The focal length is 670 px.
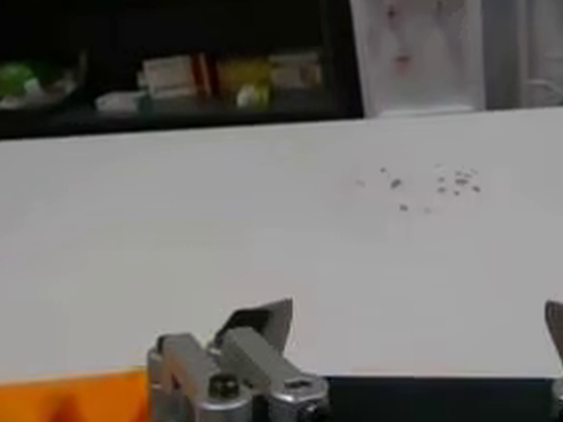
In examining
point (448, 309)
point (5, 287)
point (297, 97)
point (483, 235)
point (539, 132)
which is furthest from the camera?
point (297, 97)

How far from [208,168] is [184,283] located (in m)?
0.188

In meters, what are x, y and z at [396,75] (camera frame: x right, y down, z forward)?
(0.271, -0.317, 1.533)

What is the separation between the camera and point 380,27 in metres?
1.476

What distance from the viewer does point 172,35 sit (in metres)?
1.978

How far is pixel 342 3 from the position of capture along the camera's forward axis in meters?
1.765

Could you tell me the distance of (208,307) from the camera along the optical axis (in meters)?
0.453

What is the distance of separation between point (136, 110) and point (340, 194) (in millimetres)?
1422

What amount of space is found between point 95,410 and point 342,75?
154.6 cm

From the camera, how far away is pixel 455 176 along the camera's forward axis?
54.8 centimetres

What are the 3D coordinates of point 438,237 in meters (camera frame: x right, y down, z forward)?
(0.114, 0.019, 0.473)

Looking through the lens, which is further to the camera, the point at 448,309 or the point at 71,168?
the point at 71,168

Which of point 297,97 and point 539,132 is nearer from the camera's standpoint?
point 539,132

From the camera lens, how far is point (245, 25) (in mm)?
1907

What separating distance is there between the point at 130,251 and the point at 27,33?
1.768m

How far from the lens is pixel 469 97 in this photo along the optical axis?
1510 mm

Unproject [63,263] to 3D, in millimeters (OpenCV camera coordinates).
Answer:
(-161, 38, 541)

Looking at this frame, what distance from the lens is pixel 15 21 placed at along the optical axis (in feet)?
6.835

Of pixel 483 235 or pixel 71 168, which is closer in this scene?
pixel 483 235

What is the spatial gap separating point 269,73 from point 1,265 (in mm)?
1370

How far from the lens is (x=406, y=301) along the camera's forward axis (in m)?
0.416

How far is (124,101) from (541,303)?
1671 mm

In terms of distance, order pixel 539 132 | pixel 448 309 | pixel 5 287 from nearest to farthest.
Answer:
pixel 448 309
pixel 5 287
pixel 539 132
